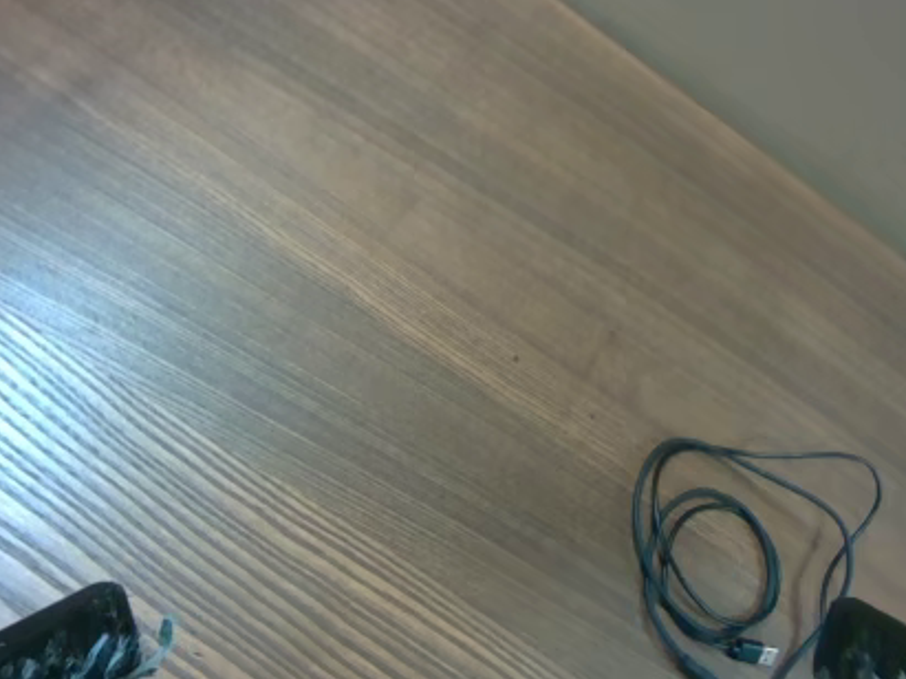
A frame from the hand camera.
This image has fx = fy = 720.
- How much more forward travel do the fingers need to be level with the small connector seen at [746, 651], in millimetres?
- 258 mm
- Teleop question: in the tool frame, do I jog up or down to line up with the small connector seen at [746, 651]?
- down
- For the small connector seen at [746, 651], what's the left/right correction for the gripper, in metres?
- right: 0.165 m
